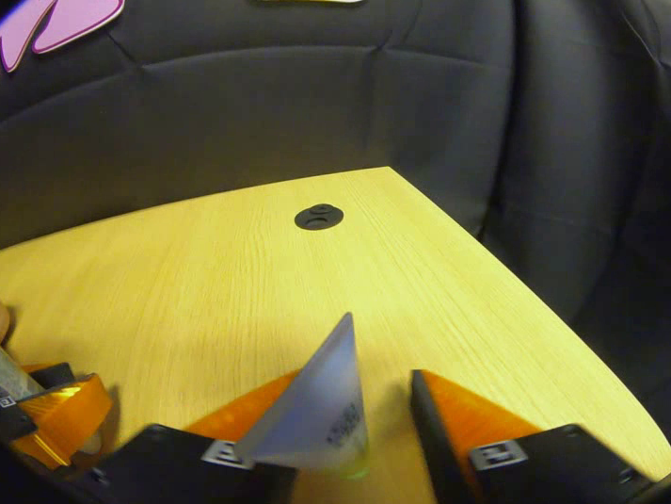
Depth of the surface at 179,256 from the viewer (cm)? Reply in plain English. Measured from the camera, the surface at 179,256 is 29.5 cm away.
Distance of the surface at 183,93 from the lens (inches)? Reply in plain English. The camera sees the surface at 183,93 at a depth of 11.8 in.
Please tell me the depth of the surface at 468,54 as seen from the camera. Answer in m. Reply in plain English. Measured from the camera, the surface at 468,54 is 0.357 m away.
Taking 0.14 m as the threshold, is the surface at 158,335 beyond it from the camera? Yes
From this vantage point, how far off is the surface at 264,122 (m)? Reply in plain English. The z-distance from the camera to the surface at 264,122 is 0.368 m.
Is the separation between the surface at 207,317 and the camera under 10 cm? No
